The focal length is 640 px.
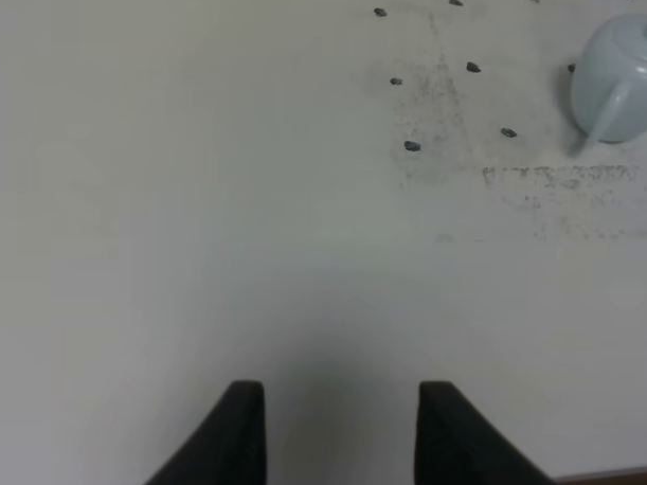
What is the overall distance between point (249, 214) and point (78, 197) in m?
0.105

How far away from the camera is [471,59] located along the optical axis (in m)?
0.490

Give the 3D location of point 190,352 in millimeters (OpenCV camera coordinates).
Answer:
(-73, 60, 352)

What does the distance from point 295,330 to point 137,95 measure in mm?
211

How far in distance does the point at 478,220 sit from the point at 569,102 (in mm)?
132

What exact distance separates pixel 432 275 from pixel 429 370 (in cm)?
6.0

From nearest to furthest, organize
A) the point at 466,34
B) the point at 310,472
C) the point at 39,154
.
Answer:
1. the point at 310,472
2. the point at 39,154
3. the point at 466,34

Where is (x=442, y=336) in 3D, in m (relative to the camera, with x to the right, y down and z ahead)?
(0.067, 0.053, 0.365)

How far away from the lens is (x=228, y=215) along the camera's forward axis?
40.2cm

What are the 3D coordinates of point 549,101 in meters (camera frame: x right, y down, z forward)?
(0.164, -0.102, 0.469)

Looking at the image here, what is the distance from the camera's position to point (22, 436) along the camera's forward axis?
0.322 metres

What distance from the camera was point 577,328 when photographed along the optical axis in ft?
1.221

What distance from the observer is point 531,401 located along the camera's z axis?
1.138 feet

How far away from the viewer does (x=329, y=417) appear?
33.7cm

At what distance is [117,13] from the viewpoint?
50.2 cm

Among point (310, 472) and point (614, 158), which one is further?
point (614, 158)

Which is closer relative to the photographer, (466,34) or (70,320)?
(70,320)

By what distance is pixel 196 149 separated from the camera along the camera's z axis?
1.408 feet

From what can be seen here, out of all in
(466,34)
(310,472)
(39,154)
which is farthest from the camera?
(466,34)

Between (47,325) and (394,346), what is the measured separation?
191mm

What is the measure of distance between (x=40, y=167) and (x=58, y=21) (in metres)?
0.146

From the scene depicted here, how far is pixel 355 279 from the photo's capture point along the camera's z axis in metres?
0.382

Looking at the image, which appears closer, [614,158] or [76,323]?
[76,323]
